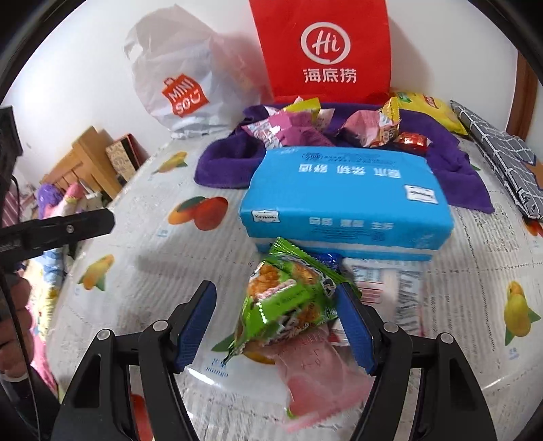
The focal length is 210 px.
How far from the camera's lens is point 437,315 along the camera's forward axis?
0.379 feet

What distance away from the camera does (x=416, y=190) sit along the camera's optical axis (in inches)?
4.78

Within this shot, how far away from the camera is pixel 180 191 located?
0.273 metres

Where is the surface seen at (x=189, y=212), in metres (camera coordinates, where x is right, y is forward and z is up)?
(-0.104, 0.238, 0.023)

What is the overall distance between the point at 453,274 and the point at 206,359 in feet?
0.701

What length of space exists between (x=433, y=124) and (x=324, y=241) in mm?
310

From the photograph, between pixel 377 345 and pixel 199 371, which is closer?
pixel 377 345

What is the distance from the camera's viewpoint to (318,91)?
0.316 m

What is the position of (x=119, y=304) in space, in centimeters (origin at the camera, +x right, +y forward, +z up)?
(-16.4, 16.5, -7.8)

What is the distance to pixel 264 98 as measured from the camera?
37.6cm

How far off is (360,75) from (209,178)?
30.7cm

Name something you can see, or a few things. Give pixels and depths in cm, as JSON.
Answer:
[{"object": "blue tissue pack", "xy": [346, 204], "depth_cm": 12.7}, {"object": "green snack packet", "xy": [288, 302], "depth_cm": 9.3}, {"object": "fruit-print tablecloth", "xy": [143, 271], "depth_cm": 19.3}, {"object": "white packet", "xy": [387, 285], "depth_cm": 12.2}, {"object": "yellow chip bag", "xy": [428, 109], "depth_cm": 27.6}, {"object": "pink packet", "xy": [316, 377], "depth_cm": 9.8}]

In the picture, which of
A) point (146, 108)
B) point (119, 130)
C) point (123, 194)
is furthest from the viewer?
point (119, 130)

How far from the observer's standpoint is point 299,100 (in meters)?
0.227

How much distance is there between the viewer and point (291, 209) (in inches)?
5.25

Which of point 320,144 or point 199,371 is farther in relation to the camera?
point 320,144

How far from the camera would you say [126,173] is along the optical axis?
2.172 feet

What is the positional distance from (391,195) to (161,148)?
1.624 feet
